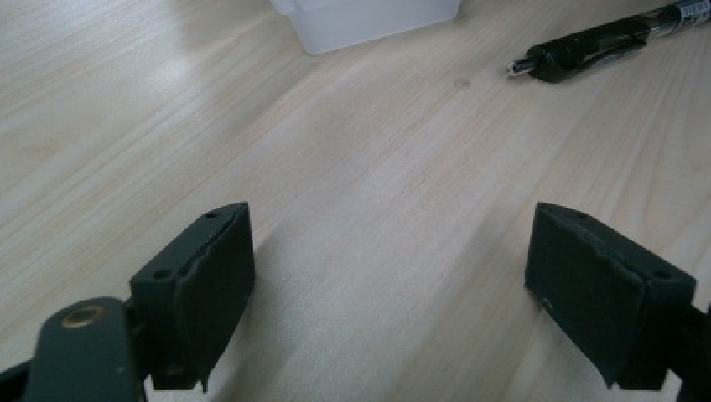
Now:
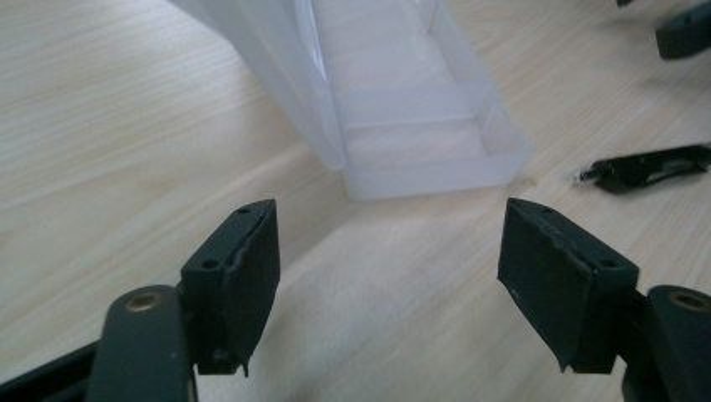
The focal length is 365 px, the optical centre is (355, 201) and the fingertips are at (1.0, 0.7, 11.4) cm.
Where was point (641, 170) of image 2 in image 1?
[576, 50]
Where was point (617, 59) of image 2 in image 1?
out of view
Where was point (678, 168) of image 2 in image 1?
[615, 43]
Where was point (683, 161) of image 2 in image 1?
[619, 35]
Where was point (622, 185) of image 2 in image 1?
[559, 68]
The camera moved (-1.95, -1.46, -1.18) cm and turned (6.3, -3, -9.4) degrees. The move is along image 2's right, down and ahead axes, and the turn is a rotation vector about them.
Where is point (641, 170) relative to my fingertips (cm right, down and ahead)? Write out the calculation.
In image 1: (576, 50)
Lens distortion: small
With the camera's turn undone = (576, 50) rotated by (-6.3, 3, 9.4) degrees = (614, 130)
Shift in y = 130 − 170 = -40 px
Pixels from centre = 130 − 201 = -71 px
Depth = (focal length × move down − pixels from centre × move ahead) ÷ shift = (365 × (-1.46) − (-71) × (-1.18)) ÷ (-40) = (-532.9 − 83.78) ÷ (-40) = -616.68 ÷ (-40) = 15.4 cm
Right of the camera = (x − centre x) × depth ÷ focal length = (641 − 355) × 15.4 ÷ 365 = 12.1 cm
Down from the camera = (y − centre y) × depth ÷ focal length = (170 − 201) × 15.4 ÷ 365 = -1.3 cm
Offset = (right, down, depth) − fingertips = (12.1, -1.3, 15.4) − (1.0, 0.7, 11.4) = (11.1, -2.0, 4.0) cm
Would closing now pinch that exact spot? no
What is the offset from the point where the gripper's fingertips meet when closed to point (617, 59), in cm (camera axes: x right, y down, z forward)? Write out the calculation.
In image 1: out of view, so can't triangulate
Depth by eye ≈ 21.2 cm
Right of the camera ≈ 15.4 cm
Down from the camera ≈ -8.4 cm
Offset = (right, down, depth) − fingertips = (15.4, -8.4, 21.2) − (1.0, 0.7, 11.4) = (14.4, -9.1, 9.8) cm
Would closing now pinch that exact spot? no
